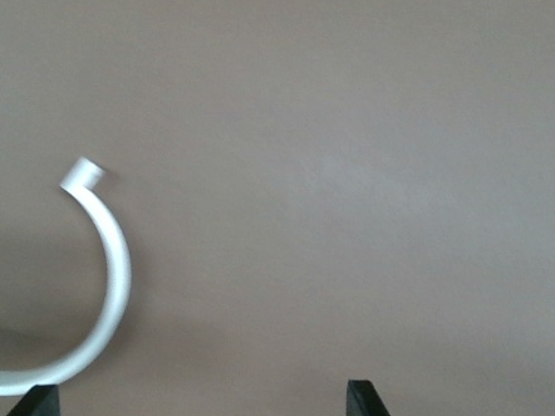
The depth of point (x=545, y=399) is 42.4 centimeters.
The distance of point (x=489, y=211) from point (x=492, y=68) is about 11.6 centimeters.
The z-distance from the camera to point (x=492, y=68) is 40.9 centimeters.
